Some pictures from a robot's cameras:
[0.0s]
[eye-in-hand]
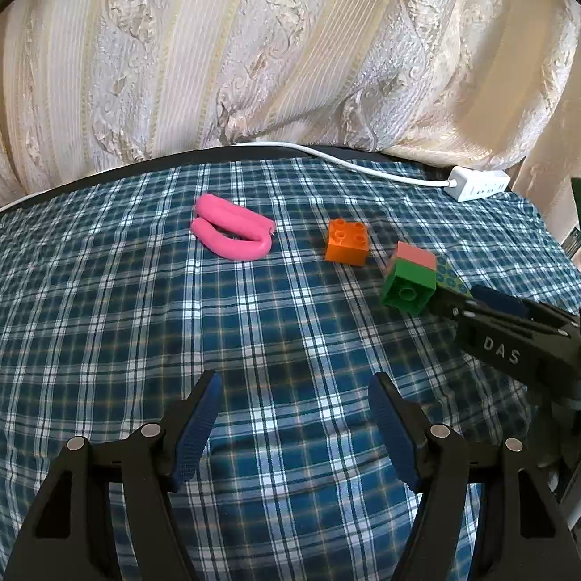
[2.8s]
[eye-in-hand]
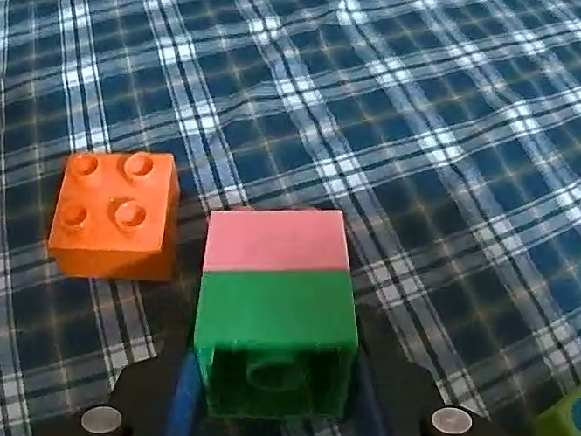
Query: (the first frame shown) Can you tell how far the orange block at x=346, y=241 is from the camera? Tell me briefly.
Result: Estimated at 20 centimetres.
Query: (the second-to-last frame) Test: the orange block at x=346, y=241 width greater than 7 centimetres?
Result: No
